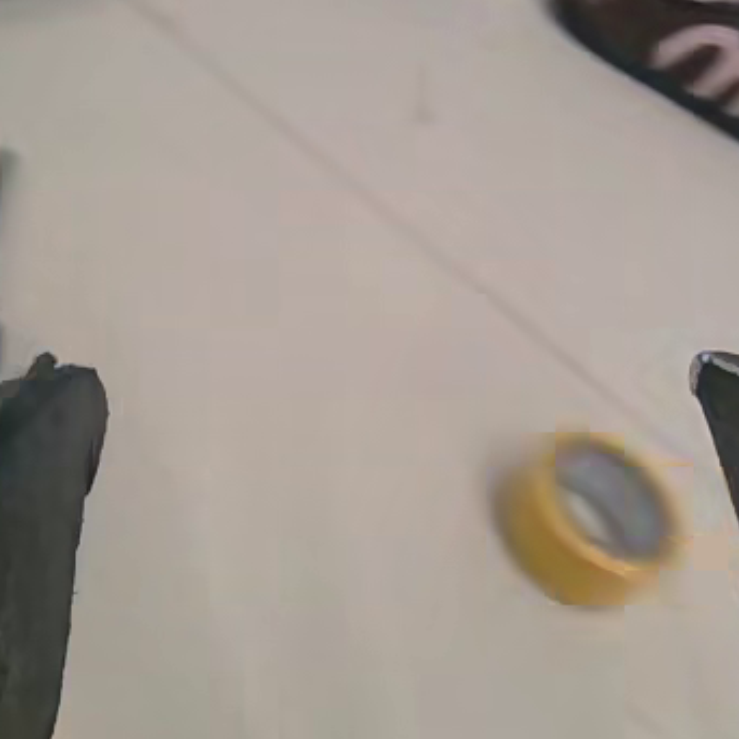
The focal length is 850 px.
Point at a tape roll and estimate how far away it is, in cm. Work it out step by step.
Pixel: (590, 521)
Edge pixels: (537, 461), (646, 584)
Span in pixels = √((646 − 537)² + (584 − 461)²) = 164 px
Physical span ≈ 3.9 cm
Distance from the camera = focal length × physical span / span in pixels = 850 × 3.9 / 164 = 20.2 cm
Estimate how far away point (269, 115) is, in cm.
32.3
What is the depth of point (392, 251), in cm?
29.1
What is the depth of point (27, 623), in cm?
7.3
